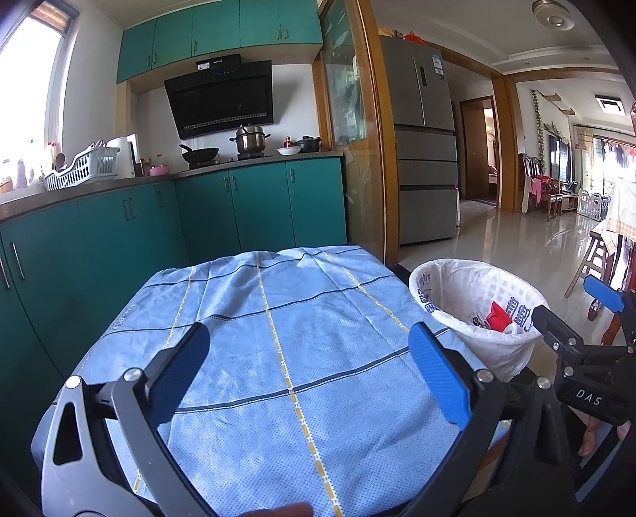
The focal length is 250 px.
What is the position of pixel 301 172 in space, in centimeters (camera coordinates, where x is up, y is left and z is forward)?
(62.2, 4.6, 174.8)

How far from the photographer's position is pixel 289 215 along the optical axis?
6.020 ft

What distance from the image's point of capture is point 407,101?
59.86 inches

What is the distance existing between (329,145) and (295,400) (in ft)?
7.17

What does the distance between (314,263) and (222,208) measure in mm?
1423

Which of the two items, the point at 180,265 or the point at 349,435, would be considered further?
the point at 180,265

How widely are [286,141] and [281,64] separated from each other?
868 mm

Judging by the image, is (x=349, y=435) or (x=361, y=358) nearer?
(x=349, y=435)

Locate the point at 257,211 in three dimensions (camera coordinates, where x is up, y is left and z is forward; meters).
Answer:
(0.333, 0.377, 1.776)

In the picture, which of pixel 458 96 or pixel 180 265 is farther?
pixel 458 96

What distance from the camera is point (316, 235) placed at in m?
1.94

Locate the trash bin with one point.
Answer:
(477,314)

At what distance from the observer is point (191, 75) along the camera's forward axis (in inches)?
55.48

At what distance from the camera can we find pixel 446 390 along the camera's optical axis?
6.8cm

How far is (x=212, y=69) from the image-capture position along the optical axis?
143.4cm

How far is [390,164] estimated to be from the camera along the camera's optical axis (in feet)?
4.38

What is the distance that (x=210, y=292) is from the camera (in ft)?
1.41

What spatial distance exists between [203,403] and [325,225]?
1.78m
